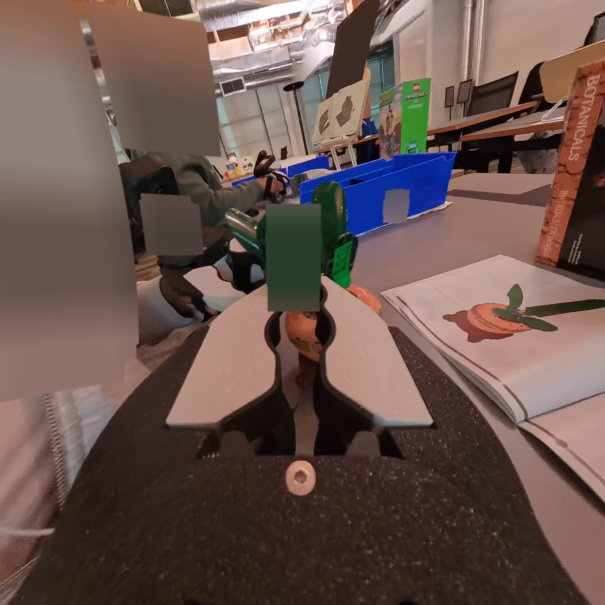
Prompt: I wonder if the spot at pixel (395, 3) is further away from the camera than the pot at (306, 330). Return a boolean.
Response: True

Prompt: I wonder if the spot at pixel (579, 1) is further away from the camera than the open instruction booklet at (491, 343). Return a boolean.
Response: True

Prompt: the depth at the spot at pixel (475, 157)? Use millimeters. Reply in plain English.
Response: The spot at pixel (475, 157) is at a depth of 2195 millimeters.

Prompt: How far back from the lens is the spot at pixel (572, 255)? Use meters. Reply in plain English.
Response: The range from the camera to the spot at pixel (572, 255) is 0.278 meters.

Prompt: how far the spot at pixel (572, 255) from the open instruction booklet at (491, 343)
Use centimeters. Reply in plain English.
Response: distance from the spot at pixel (572, 255) to the open instruction booklet at (491, 343) is roughly 16.7 centimeters

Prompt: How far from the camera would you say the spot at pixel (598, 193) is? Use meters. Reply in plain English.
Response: The spot at pixel (598, 193) is at a depth of 0.242 meters.

